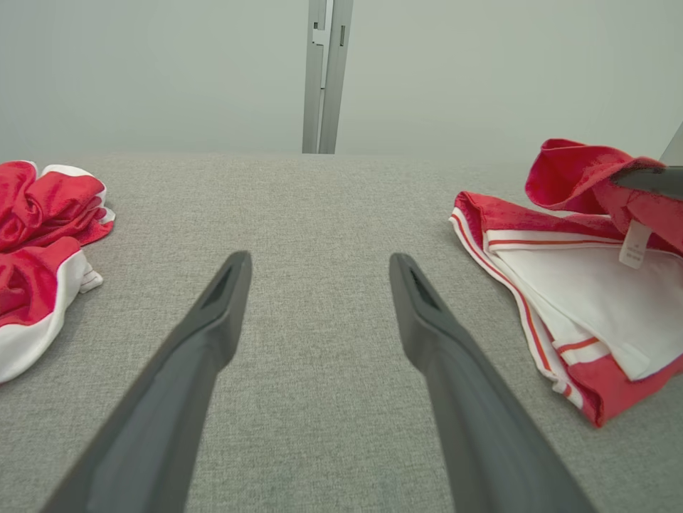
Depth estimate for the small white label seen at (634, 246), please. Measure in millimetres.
262 millimetres.
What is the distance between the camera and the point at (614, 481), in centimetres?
19.1 centimetres.
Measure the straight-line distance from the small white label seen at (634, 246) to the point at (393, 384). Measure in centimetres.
20.6 centimetres.
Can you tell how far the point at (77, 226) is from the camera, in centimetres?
24.7 centimetres.
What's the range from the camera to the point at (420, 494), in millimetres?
170 millimetres.
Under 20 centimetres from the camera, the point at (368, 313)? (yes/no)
No.
